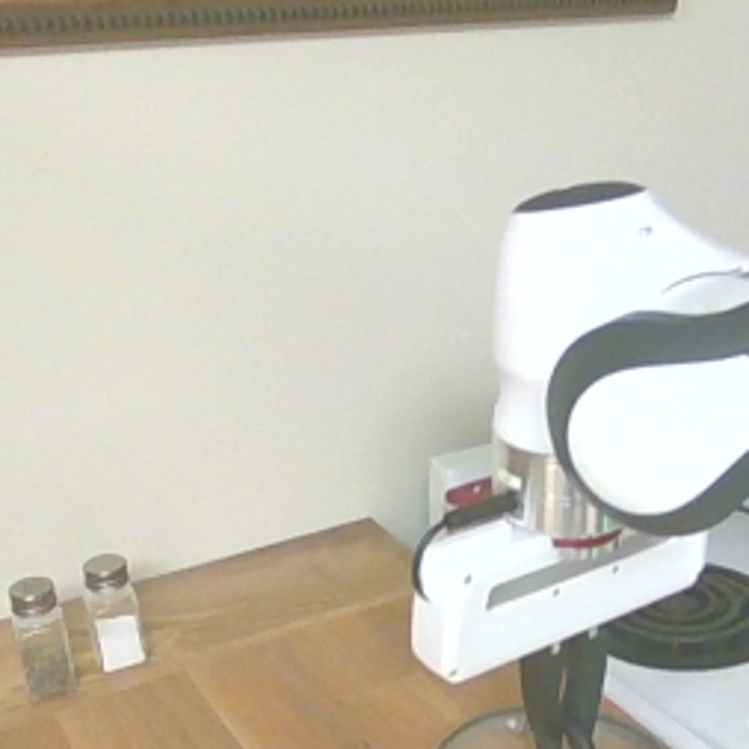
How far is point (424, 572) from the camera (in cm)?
62.6
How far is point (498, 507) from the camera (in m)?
0.64
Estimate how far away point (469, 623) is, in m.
0.64
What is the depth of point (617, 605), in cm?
70.3
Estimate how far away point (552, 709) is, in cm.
71.2
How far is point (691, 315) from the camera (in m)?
0.50
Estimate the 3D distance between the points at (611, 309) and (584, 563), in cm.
16.0
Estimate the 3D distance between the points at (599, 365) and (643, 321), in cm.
2.6
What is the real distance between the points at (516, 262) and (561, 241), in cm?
2.8
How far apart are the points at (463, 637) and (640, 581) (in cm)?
13.0
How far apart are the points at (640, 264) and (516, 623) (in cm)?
20.8
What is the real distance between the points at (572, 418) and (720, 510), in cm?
7.4
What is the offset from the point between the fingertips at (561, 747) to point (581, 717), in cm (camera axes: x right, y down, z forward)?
1.1, -2.1, -1.5
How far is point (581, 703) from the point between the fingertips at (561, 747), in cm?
3.9
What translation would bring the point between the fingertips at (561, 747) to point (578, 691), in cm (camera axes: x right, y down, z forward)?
0.9, -4.0, -2.6
